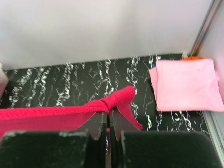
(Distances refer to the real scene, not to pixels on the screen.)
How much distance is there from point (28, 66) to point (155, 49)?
0.70m

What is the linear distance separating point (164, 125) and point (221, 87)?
0.25 metres

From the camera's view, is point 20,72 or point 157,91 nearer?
point 157,91

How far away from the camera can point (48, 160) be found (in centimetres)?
3.0

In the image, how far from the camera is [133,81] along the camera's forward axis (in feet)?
2.29

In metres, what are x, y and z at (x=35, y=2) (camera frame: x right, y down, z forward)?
(-0.272, -0.290, 0.521)

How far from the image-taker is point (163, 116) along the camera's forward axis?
0.59 metres

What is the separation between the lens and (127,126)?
8.3cm

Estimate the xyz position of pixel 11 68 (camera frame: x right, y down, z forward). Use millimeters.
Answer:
(-584, -88, 853)

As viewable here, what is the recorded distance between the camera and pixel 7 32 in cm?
62.7

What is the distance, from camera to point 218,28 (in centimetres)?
53.6

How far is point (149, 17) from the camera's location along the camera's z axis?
1.903ft

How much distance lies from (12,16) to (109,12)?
1.232ft

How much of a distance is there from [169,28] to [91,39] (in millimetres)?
339

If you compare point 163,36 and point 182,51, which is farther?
point 182,51

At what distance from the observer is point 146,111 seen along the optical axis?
0.61 metres

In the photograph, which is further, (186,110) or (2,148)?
(186,110)
